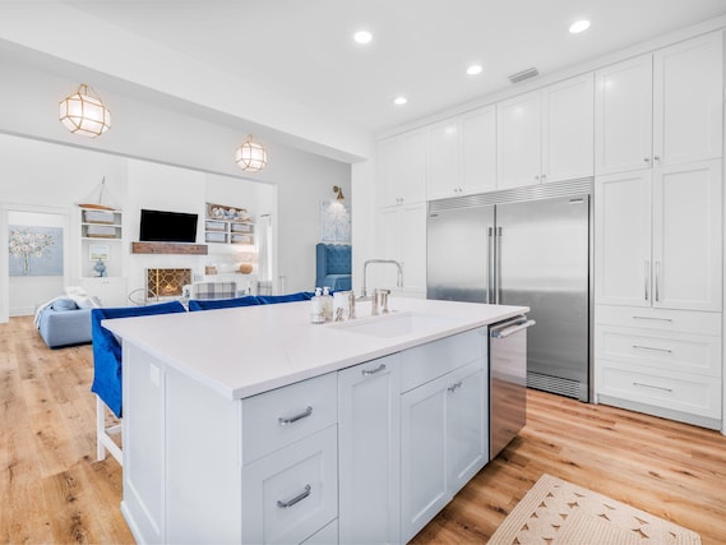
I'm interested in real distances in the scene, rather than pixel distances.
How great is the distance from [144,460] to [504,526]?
1488 mm

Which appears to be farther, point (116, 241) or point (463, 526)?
point (116, 241)

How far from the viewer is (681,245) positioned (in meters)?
2.59

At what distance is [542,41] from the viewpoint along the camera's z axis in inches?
107

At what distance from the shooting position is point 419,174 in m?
4.09

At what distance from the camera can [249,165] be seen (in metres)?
4.56

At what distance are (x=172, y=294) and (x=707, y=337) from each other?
846 cm

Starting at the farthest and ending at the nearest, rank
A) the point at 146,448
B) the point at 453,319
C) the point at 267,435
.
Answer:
the point at 453,319 → the point at 146,448 → the point at 267,435

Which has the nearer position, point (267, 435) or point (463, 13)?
point (267, 435)

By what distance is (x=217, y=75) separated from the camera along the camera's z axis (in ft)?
9.97

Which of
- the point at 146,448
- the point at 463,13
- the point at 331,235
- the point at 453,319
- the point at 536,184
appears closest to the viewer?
the point at 146,448

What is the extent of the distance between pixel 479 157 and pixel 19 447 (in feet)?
13.7

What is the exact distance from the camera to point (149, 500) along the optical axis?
136 cm

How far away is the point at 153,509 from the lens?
133 cm

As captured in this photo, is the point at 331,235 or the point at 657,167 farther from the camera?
the point at 331,235

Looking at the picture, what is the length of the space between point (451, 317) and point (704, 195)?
1.99m

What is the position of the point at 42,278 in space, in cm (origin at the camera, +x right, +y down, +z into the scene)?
(-700, 14, 784)

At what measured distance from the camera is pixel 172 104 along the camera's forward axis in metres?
2.88

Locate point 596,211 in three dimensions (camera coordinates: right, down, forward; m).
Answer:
(1.84, -0.49, 2.94)

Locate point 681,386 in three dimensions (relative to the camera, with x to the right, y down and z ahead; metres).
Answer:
(2.24, 0.80, 2.63)

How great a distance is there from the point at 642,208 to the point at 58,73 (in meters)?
4.22

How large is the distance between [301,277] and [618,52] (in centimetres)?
513

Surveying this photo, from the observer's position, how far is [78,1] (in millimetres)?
2222
